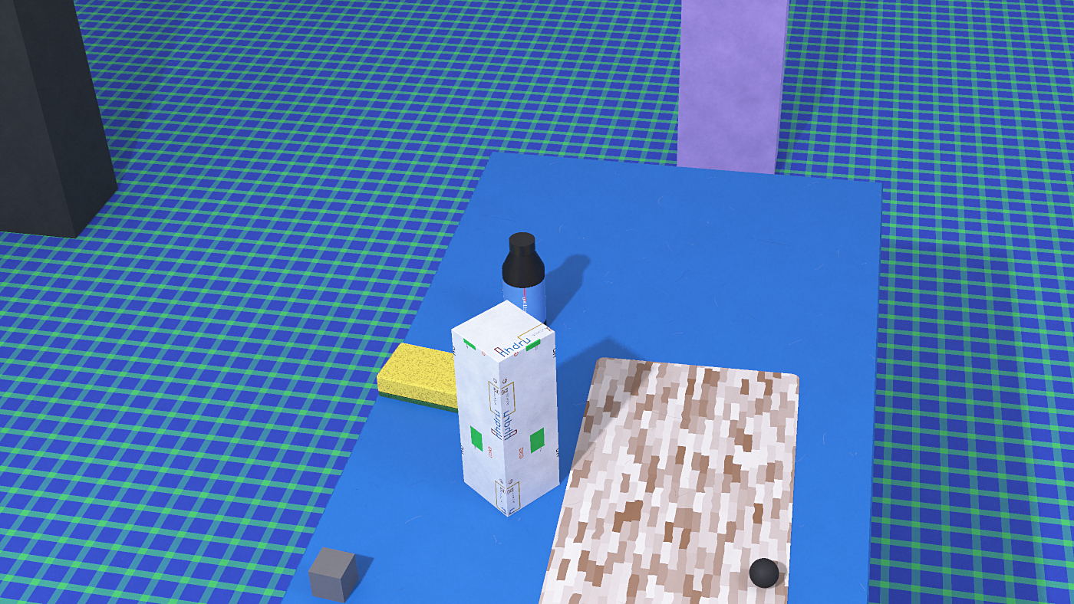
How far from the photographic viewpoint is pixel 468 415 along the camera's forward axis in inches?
55.94

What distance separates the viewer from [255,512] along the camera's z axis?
7.690 ft

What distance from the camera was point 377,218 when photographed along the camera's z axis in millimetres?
3058

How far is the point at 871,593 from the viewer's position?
2160 millimetres

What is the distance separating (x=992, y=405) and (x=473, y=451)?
1364 mm

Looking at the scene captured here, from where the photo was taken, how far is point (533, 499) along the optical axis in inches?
57.61

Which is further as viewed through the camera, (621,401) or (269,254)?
(269,254)

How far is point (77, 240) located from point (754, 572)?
2089 mm

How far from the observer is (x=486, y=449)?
55.94 inches

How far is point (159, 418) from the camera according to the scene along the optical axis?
8.346 ft

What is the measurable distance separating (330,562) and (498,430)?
203mm

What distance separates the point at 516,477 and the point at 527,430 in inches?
2.15

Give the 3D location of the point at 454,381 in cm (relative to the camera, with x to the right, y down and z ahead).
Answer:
(-9.1, 8.8, 158.1)

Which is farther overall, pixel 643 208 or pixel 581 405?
pixel 643 208

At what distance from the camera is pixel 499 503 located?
1.449m

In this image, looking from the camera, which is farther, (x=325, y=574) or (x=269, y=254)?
(x=269, y=254)

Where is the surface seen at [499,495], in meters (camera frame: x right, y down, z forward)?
(-0.038, 0.195, 1.442)
